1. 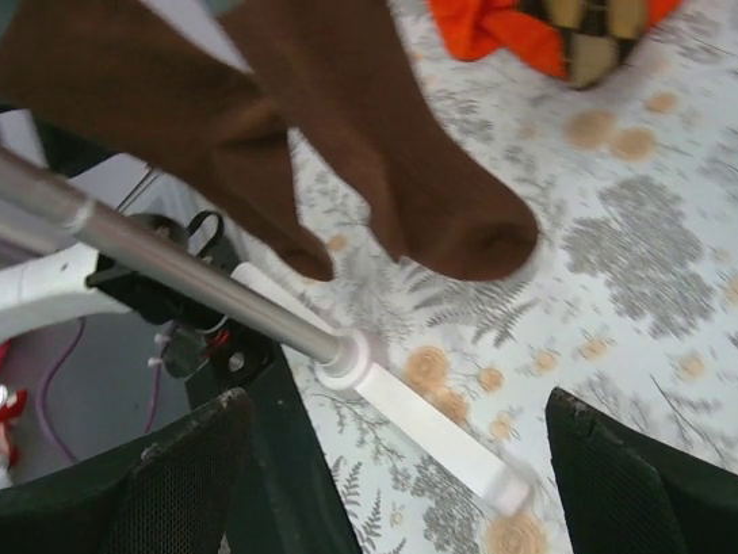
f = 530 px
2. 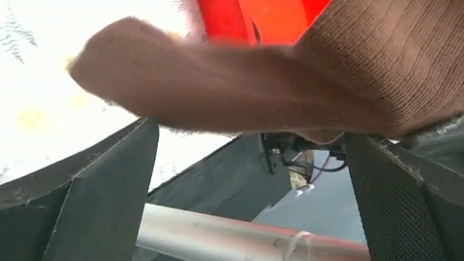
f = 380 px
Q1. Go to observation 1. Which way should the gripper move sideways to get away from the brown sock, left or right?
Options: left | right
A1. right

